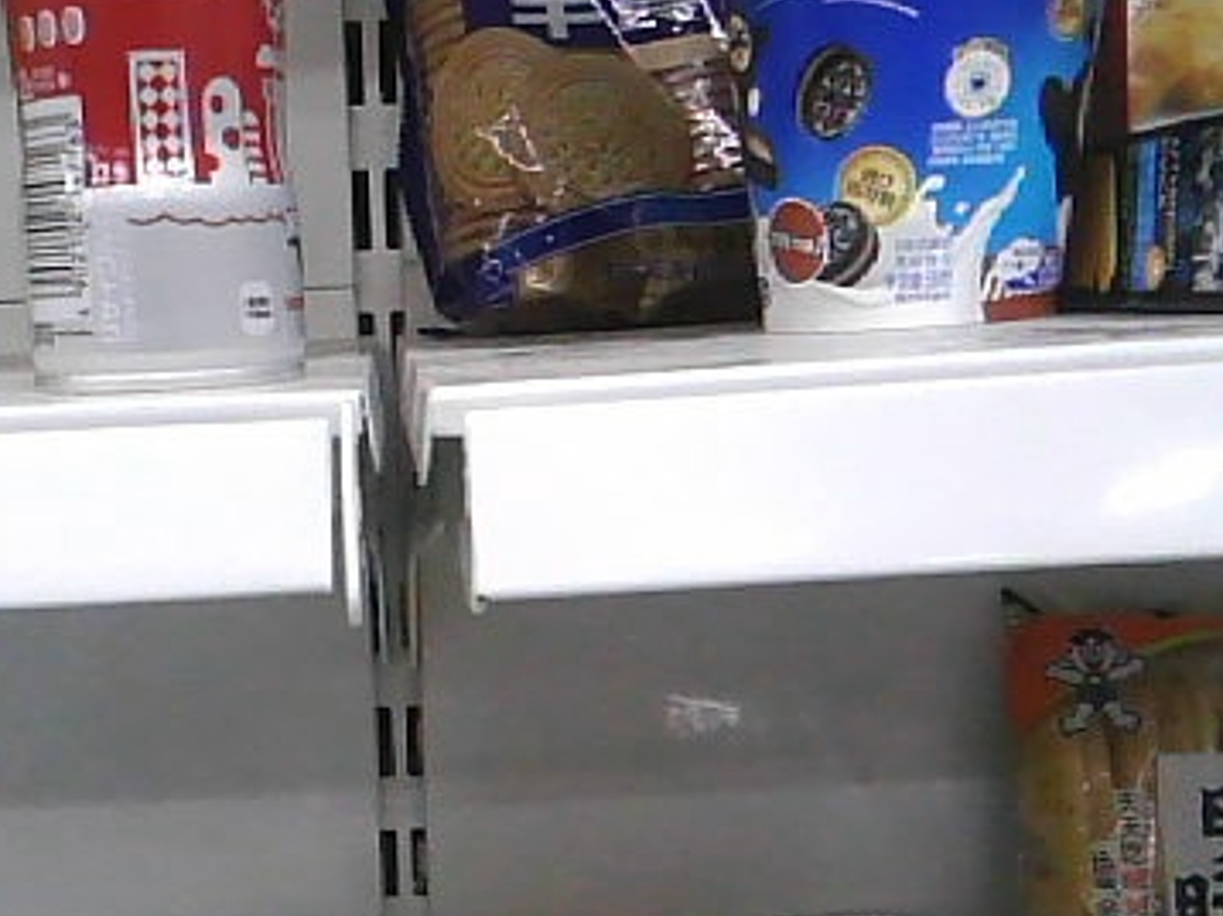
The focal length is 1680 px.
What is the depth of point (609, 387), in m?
0.27
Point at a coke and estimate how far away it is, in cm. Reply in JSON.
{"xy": [152, 138], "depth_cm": 31.1}
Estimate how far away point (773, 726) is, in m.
0.64
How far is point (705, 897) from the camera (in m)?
0.65
